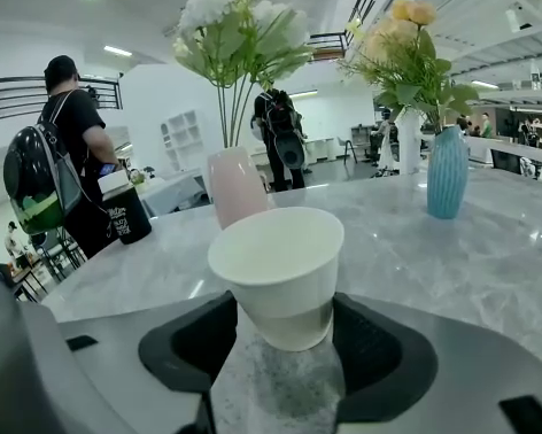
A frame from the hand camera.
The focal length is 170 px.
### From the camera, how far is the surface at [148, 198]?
Around 93.8 centimeters

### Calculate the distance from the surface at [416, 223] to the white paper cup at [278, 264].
Around 22.9 centimeters

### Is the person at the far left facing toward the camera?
No, facing away

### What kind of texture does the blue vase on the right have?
Vertical ridges

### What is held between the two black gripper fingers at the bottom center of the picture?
It is a white cup.

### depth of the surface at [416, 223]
Around 19.1 centimeters

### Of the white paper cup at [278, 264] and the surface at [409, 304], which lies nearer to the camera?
The white paper cup at [278, 264]

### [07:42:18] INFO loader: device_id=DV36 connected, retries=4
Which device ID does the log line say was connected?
The connected device ID is DV36.

